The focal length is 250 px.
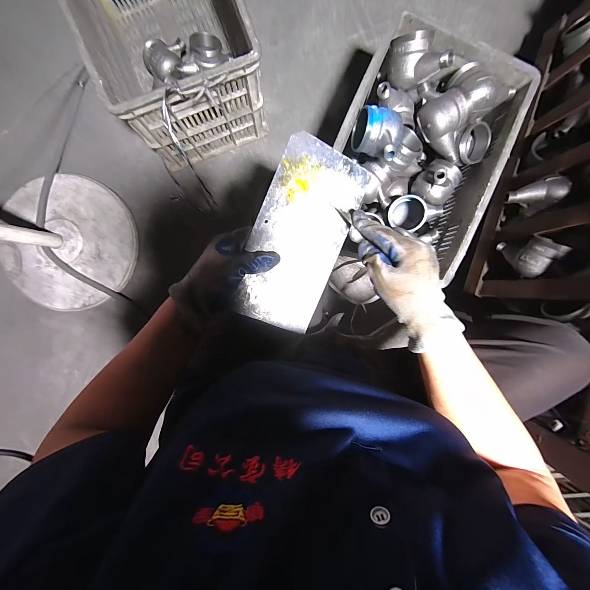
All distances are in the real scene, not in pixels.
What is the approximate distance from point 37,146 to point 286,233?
2.870ft

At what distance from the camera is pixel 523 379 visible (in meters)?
0.35

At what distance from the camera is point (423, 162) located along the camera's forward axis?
0.63 metres

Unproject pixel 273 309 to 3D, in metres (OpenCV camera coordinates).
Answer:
(-0.028, 0.019, 0.336)

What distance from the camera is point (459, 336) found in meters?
0.28

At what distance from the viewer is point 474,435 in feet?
0.86

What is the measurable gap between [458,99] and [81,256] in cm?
96.8

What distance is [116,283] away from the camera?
72.4 centimetres

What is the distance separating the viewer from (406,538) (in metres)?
0.13

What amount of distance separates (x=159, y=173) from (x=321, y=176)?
62.4 cm

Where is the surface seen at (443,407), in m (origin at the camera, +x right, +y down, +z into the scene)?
(0.167, 0.126, 0.283)

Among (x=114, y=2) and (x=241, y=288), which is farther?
(x=114, y=2)

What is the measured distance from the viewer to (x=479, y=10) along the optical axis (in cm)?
74.1

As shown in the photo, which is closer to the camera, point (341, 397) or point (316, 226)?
point (341, 397)

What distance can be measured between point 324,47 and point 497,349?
88.8 centimetres

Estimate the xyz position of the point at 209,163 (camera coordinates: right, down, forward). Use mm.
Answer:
(-249, -380, 732)

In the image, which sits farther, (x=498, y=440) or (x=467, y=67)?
(x=467, y=67)

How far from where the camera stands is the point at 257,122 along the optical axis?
679 mm

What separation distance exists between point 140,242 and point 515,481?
0.89 m

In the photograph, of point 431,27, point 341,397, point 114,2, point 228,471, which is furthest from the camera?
point 114,2

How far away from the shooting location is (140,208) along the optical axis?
73.0cm

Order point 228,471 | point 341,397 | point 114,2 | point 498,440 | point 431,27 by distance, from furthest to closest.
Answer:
point 114,2, point 431,27, point 498,440, point 341,397, point 228,471

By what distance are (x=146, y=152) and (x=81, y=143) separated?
0.18 meters
